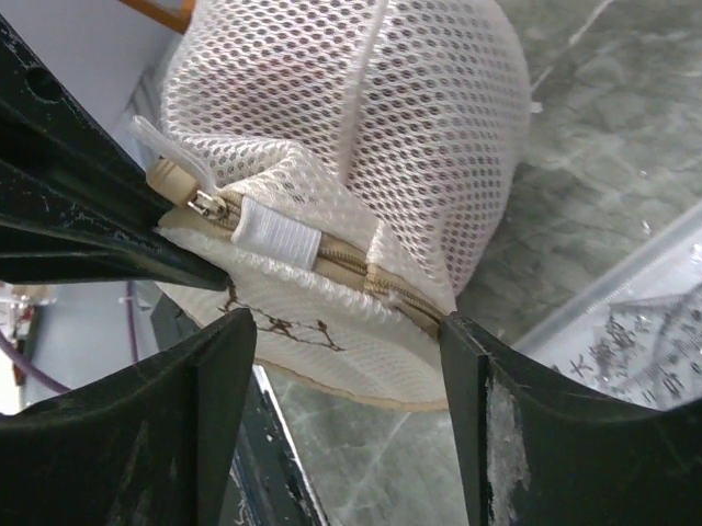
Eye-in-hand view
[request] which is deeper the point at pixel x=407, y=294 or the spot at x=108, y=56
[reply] spot at x=108, y=56
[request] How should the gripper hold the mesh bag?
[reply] Gently, without snagging the mesh.
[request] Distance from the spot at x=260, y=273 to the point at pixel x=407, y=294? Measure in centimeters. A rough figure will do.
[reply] 5
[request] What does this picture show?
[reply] A gripper's dark jaws are around the zipped edge of a whitish mesh bag, above a grey marbled surface with a clear plastic bag lying to the right.
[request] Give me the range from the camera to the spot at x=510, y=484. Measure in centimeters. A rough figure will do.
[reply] 8
